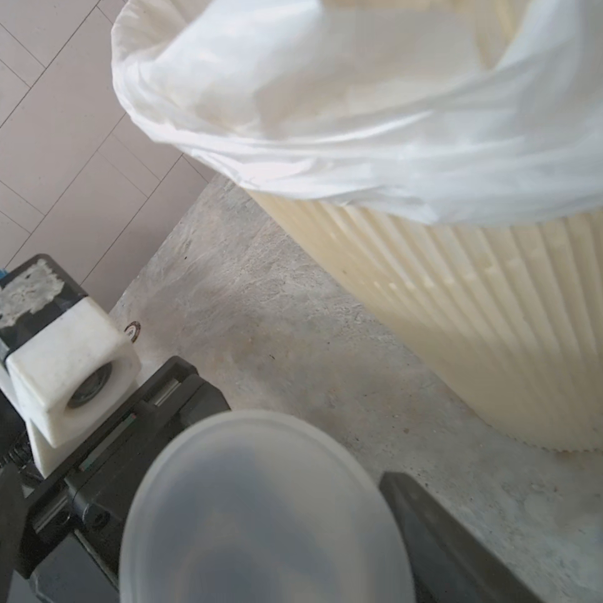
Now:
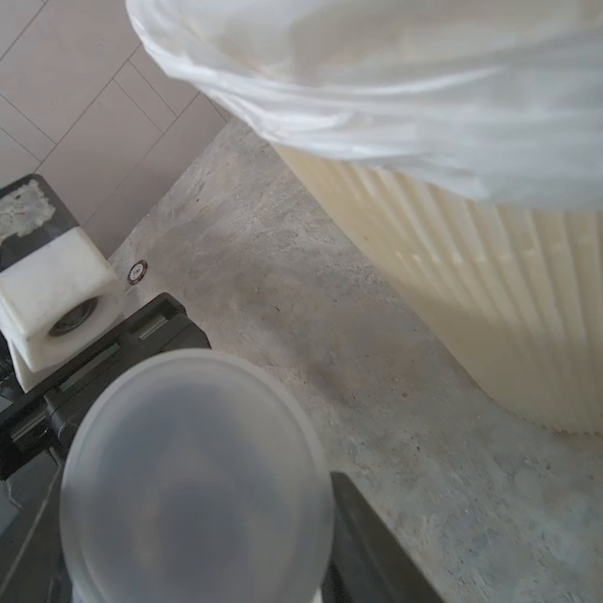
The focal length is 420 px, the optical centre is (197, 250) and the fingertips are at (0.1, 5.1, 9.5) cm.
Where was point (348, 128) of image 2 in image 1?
[313, 172]
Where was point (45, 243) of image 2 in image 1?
[58, 316]
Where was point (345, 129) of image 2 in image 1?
[310, 173]
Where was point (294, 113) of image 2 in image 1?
[265, 163]
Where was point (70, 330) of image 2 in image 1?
[87, 401]
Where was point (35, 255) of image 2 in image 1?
[49, 329]
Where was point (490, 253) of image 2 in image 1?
[456, 274]
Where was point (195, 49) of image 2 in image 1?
[176, 117]
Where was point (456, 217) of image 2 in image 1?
[419, 242]
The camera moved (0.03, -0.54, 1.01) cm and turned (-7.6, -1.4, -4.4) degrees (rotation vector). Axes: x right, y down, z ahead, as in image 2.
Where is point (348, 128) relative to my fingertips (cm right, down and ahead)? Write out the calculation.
In image 1: (313, 172)
Lens distortion: small, but non-square pixels can throw off triangulation
Depth: about 7.8 cm
Right of the camera: about 2.8 cm
Down from the camera: about -2.1 cm
From the fingertips = (right, down, depth) - fingertips = (2.8, -2.1, 7.8) - (0.1, 5.1, 9.5) = (2.7, -7.2, -1.7) cm
Between the fingers? no
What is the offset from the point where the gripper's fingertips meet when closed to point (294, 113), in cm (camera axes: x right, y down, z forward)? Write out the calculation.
In image 1: (265, 163)
Lens distortion: small
Without the rotation = (265, 163) rotated by (7.6, 1.4, 4.4) degrees = (287, 109)
Shift in x = 287 - 294 = -7 px, too small to triangulate
Depth: about 8.2 cm
Right of the camera: about 1.9 cm
Down from the camera: about -2.5 cm
From the fingertips = (right, down, depth) - fingertips = (1.9, -2.5, 8.2) - (0.1, 5.1, 9.5) = (1.8, -7.6, -1.3) cm
Between the fingers? no
